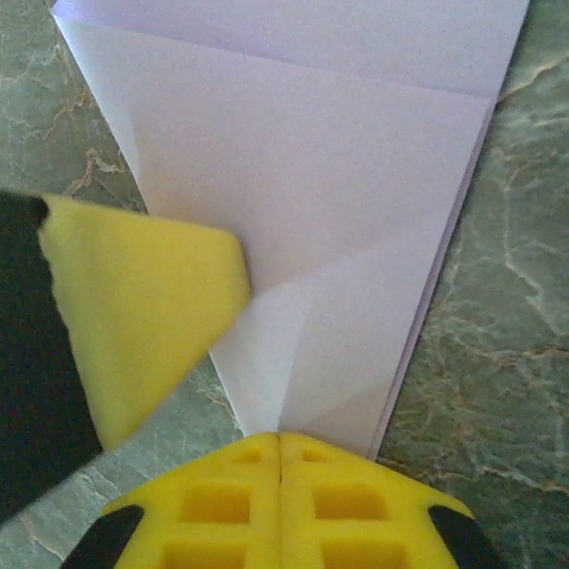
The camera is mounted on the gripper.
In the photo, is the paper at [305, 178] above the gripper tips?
yes
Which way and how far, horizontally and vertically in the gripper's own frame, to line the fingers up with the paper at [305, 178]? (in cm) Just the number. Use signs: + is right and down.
(0.3, -5.3)
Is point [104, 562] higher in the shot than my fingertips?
no
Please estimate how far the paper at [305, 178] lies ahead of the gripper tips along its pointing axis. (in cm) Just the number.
1.2
